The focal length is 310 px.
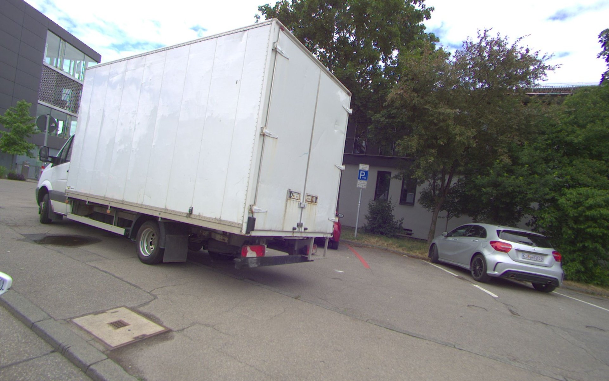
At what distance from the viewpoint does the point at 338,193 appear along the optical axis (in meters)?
5.69

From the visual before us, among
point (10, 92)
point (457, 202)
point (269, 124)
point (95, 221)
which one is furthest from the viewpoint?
point (10, 92)

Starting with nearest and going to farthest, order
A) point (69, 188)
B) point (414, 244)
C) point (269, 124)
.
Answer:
point (269, 124), point (69, 188), point (414, 244)

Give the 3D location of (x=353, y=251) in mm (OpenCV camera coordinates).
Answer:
(1468, 1574, 9661)

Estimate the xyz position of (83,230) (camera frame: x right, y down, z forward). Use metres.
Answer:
(-5.23, 0.70, 7.37)

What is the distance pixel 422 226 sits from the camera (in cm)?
1749

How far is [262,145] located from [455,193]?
12.2m

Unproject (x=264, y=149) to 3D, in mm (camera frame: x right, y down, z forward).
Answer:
(-514, -592, 3844)

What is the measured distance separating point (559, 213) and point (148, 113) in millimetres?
11929

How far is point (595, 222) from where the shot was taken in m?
9.60

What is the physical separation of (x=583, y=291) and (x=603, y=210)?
244 centimetres

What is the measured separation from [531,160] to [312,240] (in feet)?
29.3

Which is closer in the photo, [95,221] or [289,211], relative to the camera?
[289,211]

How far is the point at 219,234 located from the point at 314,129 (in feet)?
6.87

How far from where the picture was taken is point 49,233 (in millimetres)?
6520

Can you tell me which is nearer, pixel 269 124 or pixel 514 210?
pixel 269 124

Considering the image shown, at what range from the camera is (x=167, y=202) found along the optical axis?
4563 millimetres

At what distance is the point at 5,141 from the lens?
828 inches

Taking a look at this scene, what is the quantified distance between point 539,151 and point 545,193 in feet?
4.46

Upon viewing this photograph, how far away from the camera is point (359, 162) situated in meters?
19.1

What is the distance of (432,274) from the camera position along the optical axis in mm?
7614

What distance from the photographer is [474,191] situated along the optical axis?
35.6 feet

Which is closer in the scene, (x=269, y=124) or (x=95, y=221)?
(x=269, y=124)
